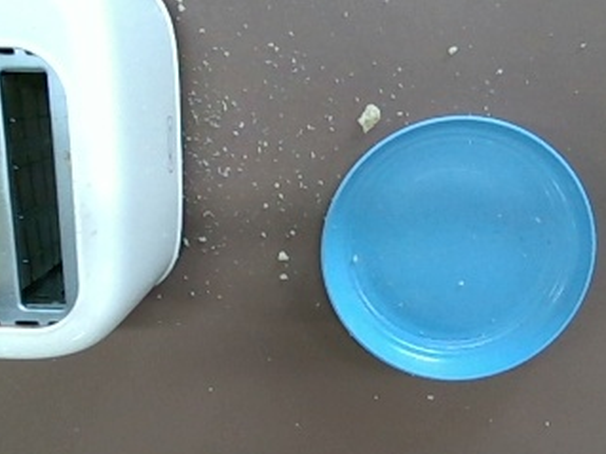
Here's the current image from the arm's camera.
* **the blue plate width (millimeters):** 195
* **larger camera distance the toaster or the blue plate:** blue plate
